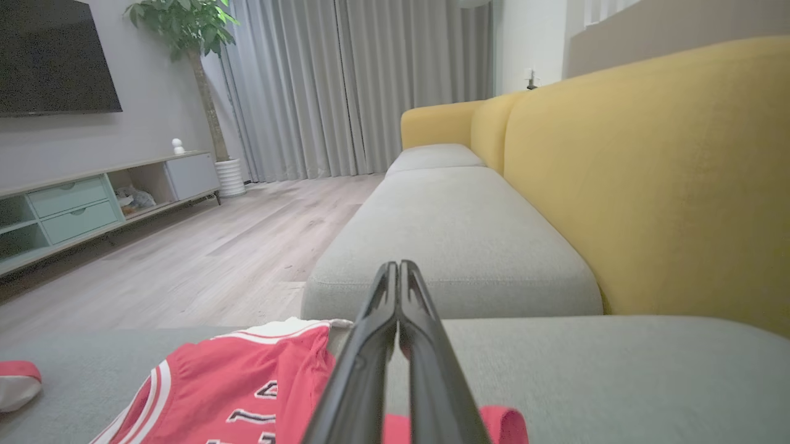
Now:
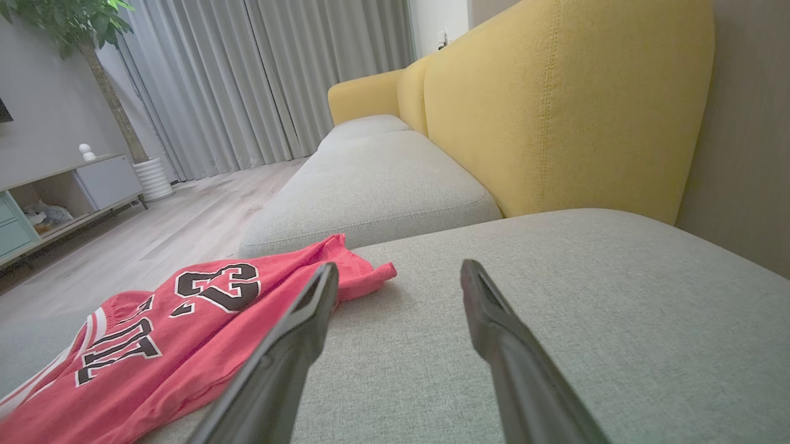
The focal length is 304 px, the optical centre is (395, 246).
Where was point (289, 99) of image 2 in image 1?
[363, 118]
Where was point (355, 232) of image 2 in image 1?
[432, 290]
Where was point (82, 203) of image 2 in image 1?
[166, 192]
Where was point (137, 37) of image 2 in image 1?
[238, 49]
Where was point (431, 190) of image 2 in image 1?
[521, 253]
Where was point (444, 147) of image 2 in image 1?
[524, 192]
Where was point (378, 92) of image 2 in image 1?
[452, 120]
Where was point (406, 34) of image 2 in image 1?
[487, 65]
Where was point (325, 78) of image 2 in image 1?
[400, 100]
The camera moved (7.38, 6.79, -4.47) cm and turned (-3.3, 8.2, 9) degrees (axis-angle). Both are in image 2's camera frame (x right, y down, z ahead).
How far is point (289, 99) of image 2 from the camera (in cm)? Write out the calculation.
In image 1: (363, 118)
Lens distortion: small
Corrected for the turn = (363, 118) rotated by (3.3, -8.2, -9) degrees = (294, 103)
Parallax in x = 294 − 289 = 5 px, too small to triangulate
Depth by eye ≈ 325.6 cm
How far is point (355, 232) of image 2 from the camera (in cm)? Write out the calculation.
In image 1: (432, 290)
Lens distortion: small
Corrected for the turn = (432, 290) rotated by (3.3, -8.2, -9) degrees = (393, 269)
Parallax in x = 393 − 355 = 38 px
Pixels from centre = 393 − 395 = -2 px
Depth = (focal length × move right − pixels from centre × move ahead) / parallax = (304 × 7.38 − (-2) × (-4.47)) / 38 = (2243.52 − 8.94) / 38 = 2234.58 / 38 = 58.8 cm
